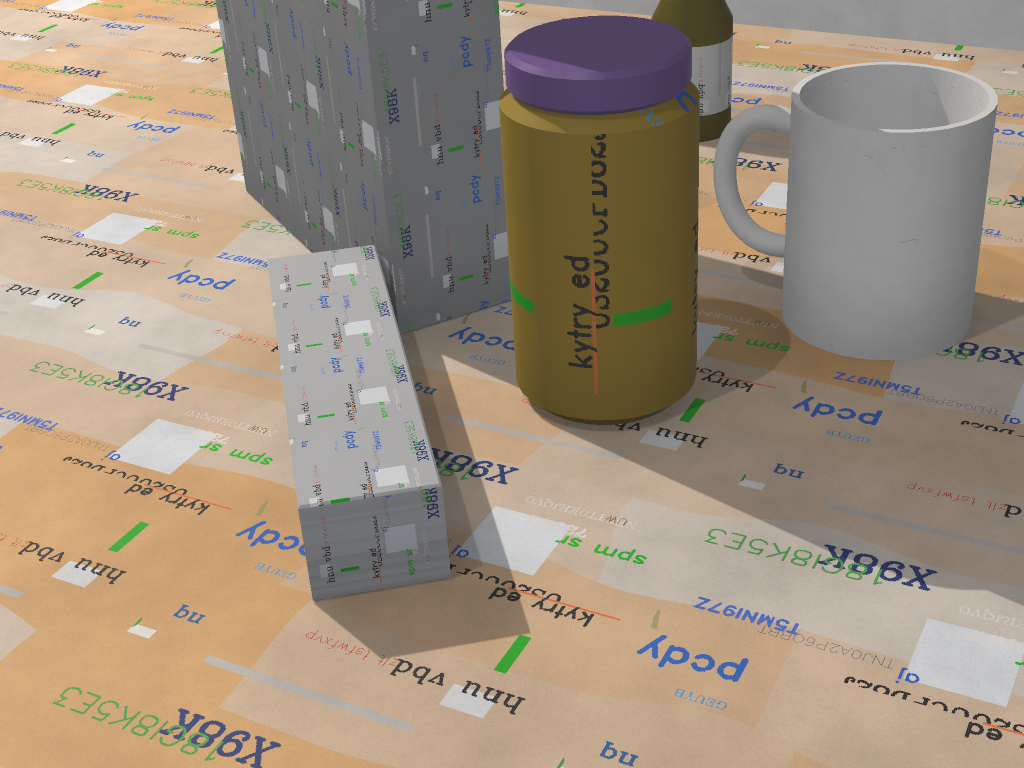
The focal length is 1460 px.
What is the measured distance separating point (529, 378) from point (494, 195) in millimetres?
99

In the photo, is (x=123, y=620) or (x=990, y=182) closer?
(x=123, y=620)

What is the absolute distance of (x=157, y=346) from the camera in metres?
0.63

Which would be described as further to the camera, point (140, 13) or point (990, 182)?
point (140, 13)

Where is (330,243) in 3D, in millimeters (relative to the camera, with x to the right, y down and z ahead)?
(-84, -65, 674)

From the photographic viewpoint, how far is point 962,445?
0.53 metres

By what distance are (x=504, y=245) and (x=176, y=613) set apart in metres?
0.23

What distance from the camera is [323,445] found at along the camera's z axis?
48.8cm

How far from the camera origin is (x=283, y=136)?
68.8cm

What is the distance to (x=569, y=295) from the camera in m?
0.53

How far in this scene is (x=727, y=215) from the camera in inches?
24.91

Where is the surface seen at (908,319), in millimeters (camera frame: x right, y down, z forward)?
(157, -26, 579)

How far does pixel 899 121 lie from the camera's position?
2.012ft

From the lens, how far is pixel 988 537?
0.49 metres

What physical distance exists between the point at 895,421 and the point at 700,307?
116mm

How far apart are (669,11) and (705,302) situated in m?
0.21

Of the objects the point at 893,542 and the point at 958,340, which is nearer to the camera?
the point at 893,542
